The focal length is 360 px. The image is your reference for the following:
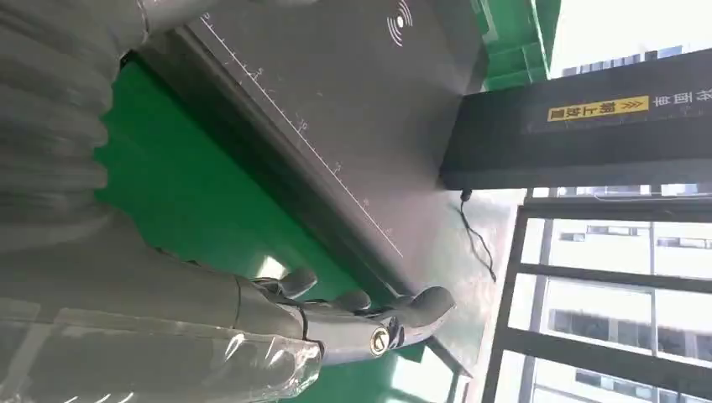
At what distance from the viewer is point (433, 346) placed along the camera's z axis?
0.563 m

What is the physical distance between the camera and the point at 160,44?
22.1 cm

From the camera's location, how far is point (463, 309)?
0.616 meters

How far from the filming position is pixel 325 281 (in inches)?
16.47

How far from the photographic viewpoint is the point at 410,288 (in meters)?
0.410
